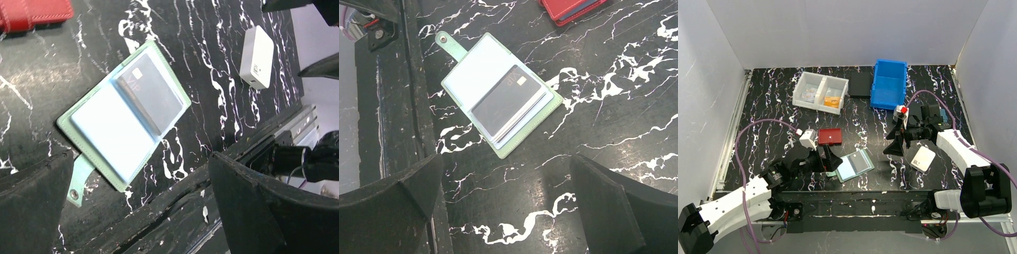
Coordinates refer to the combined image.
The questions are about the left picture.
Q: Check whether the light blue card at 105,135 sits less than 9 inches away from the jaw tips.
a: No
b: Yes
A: b: Yes
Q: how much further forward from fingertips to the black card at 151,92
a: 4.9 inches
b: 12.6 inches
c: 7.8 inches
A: a: 4.9 inches
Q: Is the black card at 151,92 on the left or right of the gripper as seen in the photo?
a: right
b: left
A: a: right
